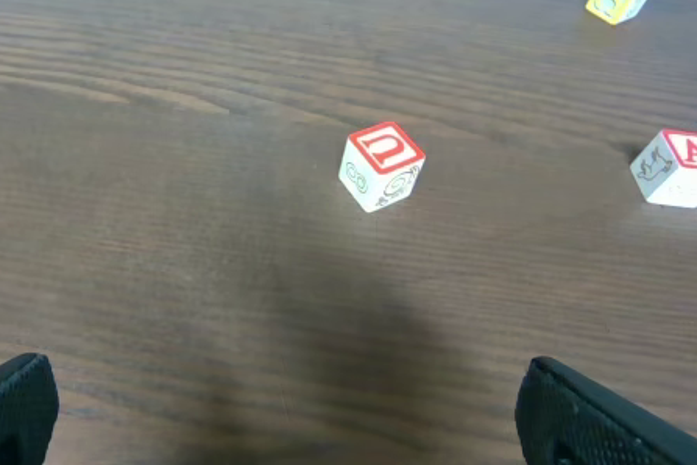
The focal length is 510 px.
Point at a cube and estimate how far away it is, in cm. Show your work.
Location: (682, 170)
Edges: (690, 207), (694, 134)
Size in pixels = sqrt((694 - 690)^2 + (207 - 134)^2) = 73 px
Physical size: about 4.1 cm
Distance from the camera = focal length * physical size / size in pixels = 510 * 4.1 / 73 = 28.6 cm
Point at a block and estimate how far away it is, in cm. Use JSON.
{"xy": [384, 156], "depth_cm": 25.2}
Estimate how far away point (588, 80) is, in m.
0.358
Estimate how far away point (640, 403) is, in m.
0.215
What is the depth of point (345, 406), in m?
0.205
